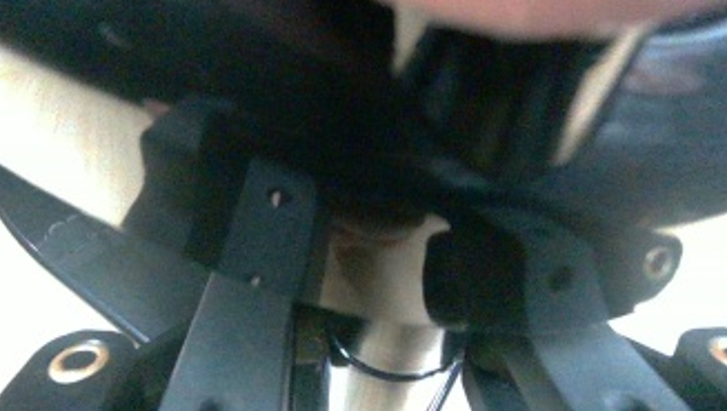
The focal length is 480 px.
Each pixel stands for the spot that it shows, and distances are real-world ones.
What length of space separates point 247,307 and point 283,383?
0.013 m

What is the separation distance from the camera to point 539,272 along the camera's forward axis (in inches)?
2.51

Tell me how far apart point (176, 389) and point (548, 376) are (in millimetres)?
44

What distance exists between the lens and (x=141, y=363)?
0.202ft

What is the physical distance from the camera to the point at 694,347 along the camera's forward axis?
0.068 metres

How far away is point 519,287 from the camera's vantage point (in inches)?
2.51

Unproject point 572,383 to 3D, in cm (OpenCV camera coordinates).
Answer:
(2.5, 2.1, 5.9)

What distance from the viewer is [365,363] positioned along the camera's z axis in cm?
8.7

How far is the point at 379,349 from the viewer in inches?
3.33

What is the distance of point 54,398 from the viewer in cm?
5.4

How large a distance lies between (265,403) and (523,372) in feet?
0.112

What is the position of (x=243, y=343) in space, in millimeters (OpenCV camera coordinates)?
(-16, 18, 61)

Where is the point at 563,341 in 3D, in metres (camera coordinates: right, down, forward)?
(0.026, 0.018, 0.065)

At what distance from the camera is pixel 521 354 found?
6.6cm

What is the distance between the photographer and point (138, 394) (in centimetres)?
6.1
